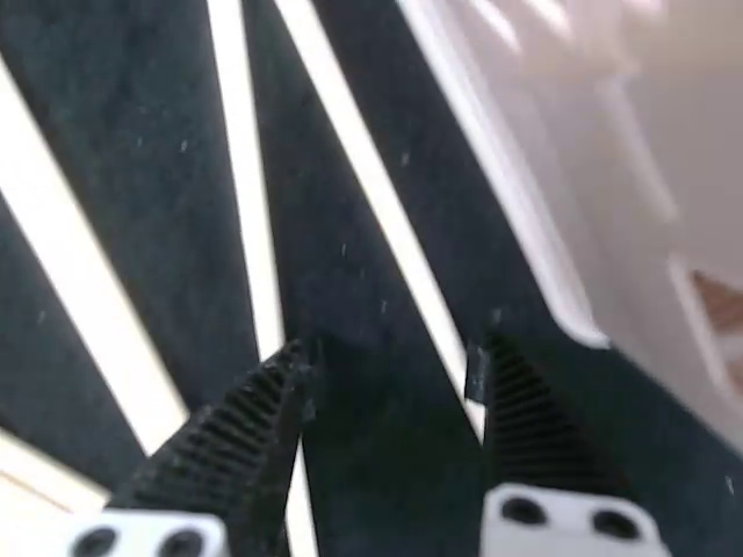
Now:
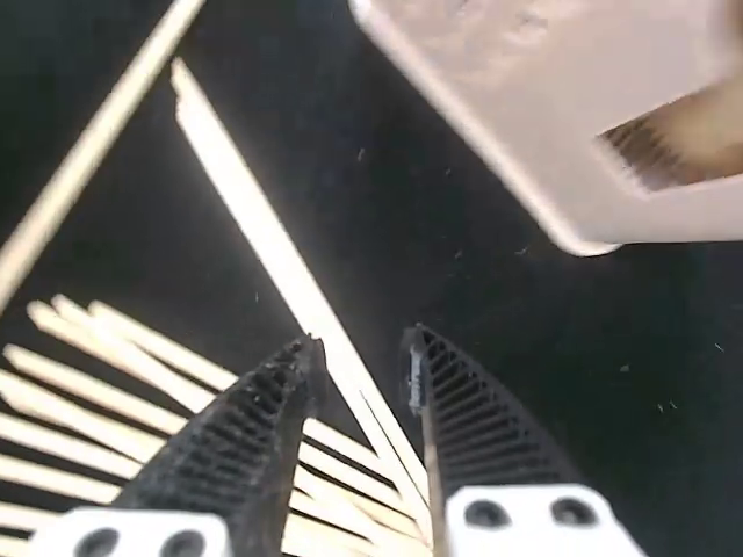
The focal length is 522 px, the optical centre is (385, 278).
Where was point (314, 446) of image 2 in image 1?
hidden
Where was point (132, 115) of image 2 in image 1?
out of view
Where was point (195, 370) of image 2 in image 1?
out of view
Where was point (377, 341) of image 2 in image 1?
hidden
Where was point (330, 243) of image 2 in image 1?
[173, 239]
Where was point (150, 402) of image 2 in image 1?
out of view
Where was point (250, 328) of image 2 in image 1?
[25, 351]
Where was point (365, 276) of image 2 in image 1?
[228, 303]
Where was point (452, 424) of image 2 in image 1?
on the gripper
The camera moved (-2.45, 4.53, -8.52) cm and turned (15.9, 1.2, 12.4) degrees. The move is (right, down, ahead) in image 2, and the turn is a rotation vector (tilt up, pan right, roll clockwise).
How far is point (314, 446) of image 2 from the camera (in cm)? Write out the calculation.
In image 1: hidden, so can't triangulate
Depth ≈ 19.1 cm
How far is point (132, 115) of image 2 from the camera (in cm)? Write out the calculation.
In image 1: out of view, so can't triangulate
Depth ≈ 18.2 cm
